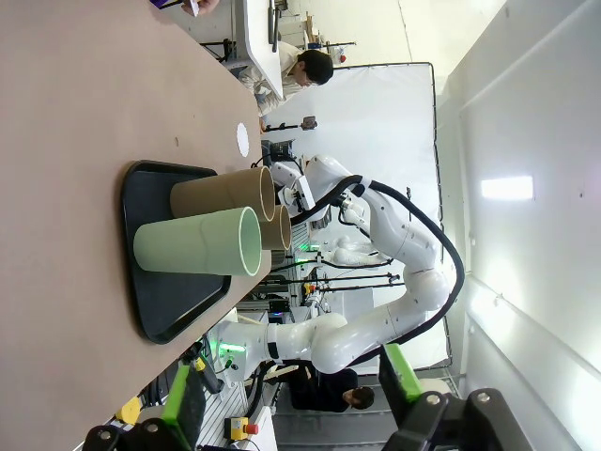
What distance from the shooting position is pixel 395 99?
128.60 inches

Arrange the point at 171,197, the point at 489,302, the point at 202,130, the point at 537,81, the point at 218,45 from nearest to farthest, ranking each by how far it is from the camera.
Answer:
the point at 171,197, the point at 202,130, the point at 537,81, the point at 218,45, the point at 489,302

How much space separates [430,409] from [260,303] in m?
2.41

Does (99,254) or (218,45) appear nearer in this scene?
(99,254)

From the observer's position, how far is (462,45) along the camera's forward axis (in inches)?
132.32

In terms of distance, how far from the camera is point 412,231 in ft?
2.80

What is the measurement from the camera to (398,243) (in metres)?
0.86

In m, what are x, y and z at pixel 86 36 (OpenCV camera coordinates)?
(-0.248, -0.235, 0.305)

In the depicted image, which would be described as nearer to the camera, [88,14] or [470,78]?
[88,14]

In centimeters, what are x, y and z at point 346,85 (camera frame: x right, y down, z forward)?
(54.9, -153.8, 329.4)

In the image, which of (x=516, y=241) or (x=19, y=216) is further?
(x=516, y=241)

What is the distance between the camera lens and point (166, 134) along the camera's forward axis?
52.1cm

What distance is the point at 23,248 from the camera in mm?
241

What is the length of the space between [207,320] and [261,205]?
11.32 inches

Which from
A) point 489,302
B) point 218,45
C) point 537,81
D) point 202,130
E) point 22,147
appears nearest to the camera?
point 22,147

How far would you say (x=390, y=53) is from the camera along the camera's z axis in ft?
11.83

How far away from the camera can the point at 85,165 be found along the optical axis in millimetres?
332

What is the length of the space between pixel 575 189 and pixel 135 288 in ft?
8.45

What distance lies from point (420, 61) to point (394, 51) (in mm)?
330

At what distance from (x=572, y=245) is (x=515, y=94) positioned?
4.653ft

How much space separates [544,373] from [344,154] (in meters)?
2.79

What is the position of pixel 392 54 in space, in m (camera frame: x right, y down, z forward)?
(1.189, -2.141, 3.605)

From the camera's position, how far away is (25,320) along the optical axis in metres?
0.23
